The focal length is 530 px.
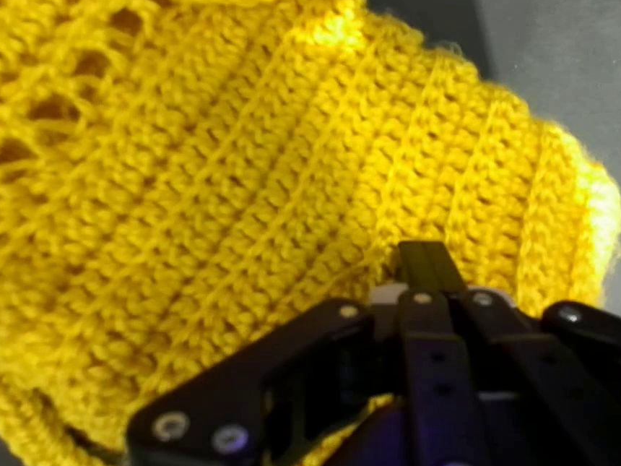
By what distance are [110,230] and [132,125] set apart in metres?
0.033

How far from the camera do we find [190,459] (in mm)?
83

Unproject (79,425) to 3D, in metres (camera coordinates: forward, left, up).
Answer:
(0.146, 0.062, -0.052)

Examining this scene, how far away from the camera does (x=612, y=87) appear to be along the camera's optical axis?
221 mm

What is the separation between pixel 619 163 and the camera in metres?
0.215

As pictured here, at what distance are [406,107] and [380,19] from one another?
3.4cm

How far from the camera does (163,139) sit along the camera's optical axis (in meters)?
0.162

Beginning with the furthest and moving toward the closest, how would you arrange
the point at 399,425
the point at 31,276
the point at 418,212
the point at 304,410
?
1. the point at 418,212
2. the point at 31,276
3. the point at 304,410
4. the point at 399,425

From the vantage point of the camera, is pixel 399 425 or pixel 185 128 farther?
pixel 185 128

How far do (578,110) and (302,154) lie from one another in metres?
0.125

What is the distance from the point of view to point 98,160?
0.514ft

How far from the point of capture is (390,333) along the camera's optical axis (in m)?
0.122

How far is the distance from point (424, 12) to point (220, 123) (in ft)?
0.326

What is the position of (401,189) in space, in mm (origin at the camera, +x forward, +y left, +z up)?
(176, -30, 15)

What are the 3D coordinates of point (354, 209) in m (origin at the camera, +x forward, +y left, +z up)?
(0.172, -0.014, 0.008)

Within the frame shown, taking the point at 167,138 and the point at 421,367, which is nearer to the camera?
the point at 421,367

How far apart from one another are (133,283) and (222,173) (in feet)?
0.137

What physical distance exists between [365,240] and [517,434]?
91mm

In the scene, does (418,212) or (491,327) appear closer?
(491,327)

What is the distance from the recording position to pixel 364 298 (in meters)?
0.165

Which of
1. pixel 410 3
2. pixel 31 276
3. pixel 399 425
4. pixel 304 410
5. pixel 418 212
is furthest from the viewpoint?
pixel 410 3

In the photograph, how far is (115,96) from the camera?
161mm

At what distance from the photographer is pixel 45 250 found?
0.149 meters
